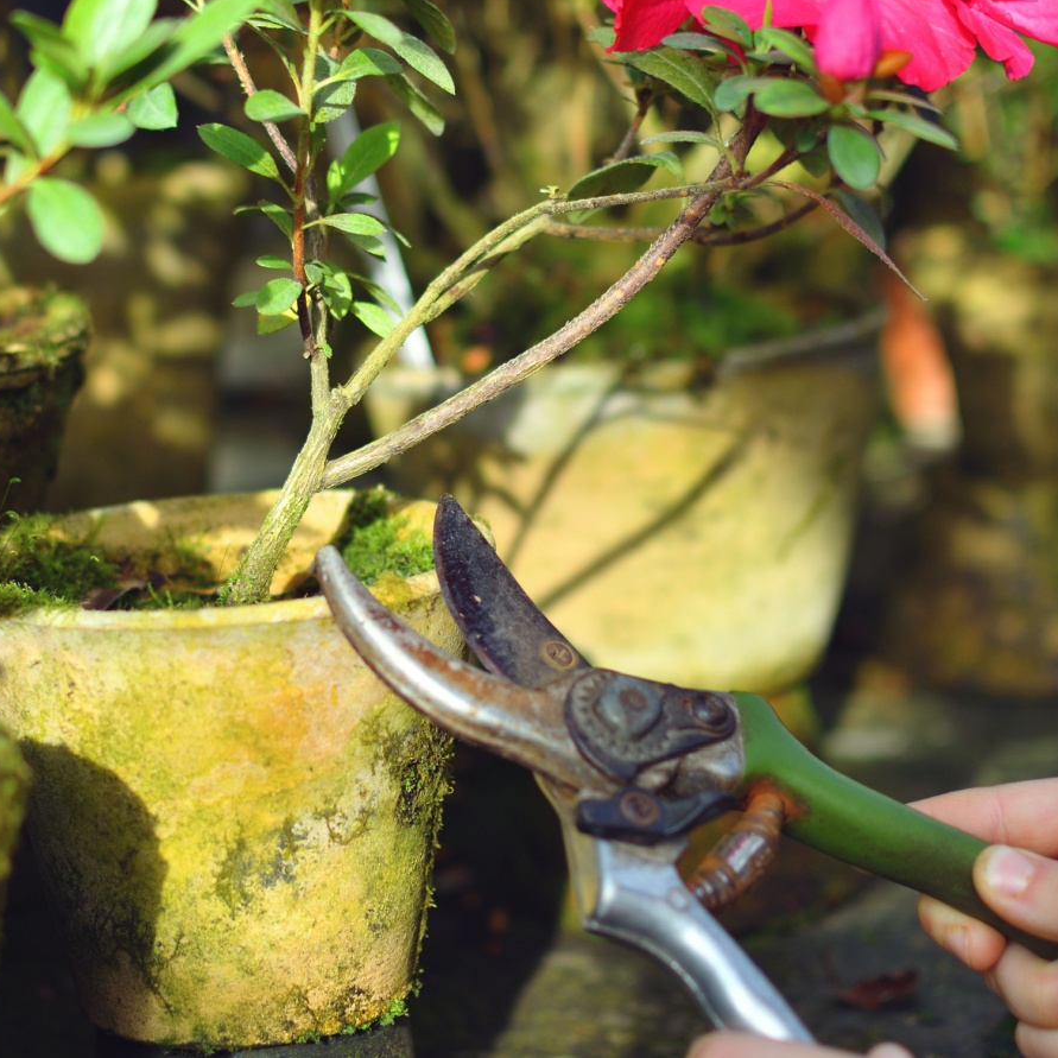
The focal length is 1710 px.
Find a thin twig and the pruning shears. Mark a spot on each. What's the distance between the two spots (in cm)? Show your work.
Thin twig: pixel (562, 336), depth: about 37.8 cm
Pruning shears: pixel (647, 777), depth: about 34.8 cm
Offset in the image plane: about 9.3 cm
Depth offset = 37.8 - 34.8 = 3.0 cm
Straight-line distance = sqrt(offset in the image plane^2 + depth offset^2) = sqrt(9.3^2 + 3.0^2) = 9.8 cm
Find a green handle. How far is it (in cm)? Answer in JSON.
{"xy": [881, 832], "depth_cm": 35.9}
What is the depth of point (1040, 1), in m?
0.37
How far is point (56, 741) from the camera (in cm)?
37.1
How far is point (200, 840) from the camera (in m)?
0.37
